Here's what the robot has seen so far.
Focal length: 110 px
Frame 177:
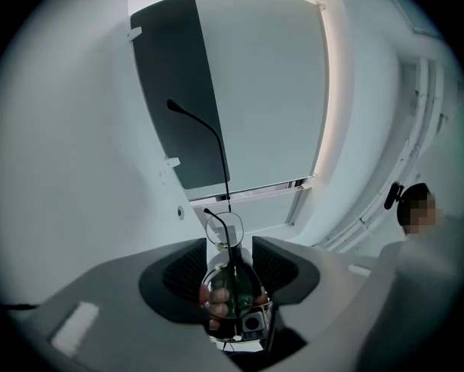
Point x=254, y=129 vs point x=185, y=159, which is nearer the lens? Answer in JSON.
{"result": "point x=185, y=159"}
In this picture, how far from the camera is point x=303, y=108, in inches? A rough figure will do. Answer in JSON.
{"result_in": 19}
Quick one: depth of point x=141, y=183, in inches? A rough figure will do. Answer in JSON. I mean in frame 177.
{"result_in": 11}
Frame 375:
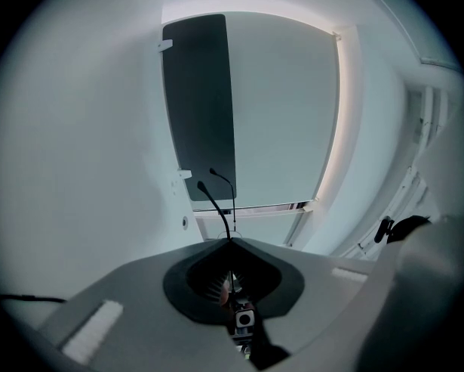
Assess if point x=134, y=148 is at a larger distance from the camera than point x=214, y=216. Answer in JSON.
{"result": false}
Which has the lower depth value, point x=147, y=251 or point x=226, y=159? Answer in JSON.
{"result": "point x=147, y=251"}
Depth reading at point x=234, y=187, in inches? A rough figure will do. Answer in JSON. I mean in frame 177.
{"result_in": 32}
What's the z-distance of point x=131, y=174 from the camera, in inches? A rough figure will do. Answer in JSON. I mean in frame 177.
{"result_in": 10}
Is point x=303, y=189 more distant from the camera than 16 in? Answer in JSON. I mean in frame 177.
{"result": true}
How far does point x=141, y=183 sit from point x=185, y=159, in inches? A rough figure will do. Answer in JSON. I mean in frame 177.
{"result_in": 8}
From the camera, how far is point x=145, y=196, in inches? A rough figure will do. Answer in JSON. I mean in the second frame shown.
{"result_in": 11}
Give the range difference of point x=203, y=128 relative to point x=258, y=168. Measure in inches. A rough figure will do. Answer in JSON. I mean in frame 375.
{"result_in": -11}
